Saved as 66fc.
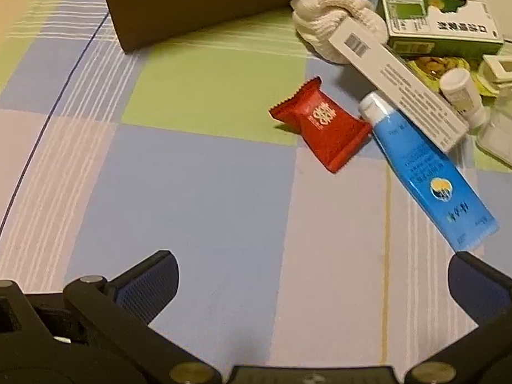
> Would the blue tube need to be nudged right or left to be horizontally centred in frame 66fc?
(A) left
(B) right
A
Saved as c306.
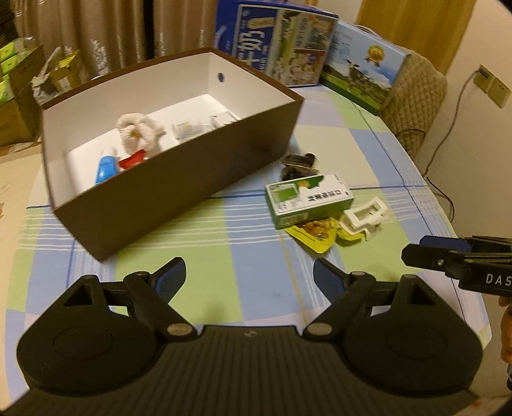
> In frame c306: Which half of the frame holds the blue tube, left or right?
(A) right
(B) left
B
